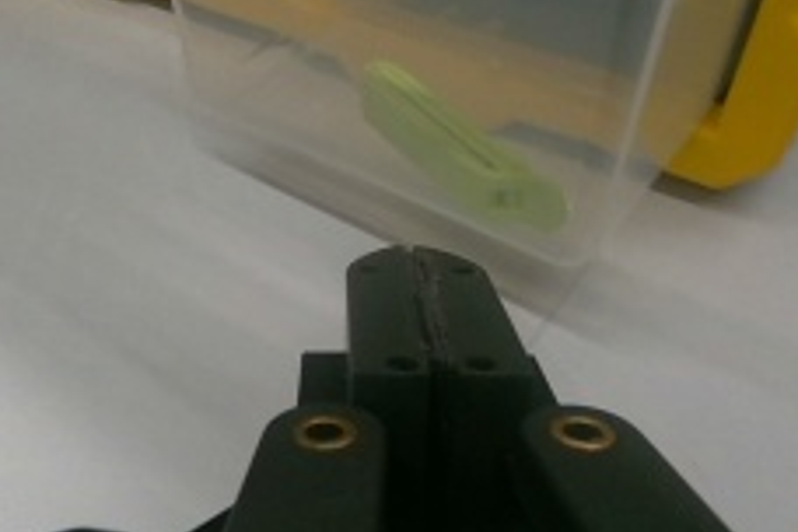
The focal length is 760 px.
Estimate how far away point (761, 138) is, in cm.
18.4
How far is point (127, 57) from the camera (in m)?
0.272
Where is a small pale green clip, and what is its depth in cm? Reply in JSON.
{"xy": [488, 176], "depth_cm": 15.0}
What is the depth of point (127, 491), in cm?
14.7
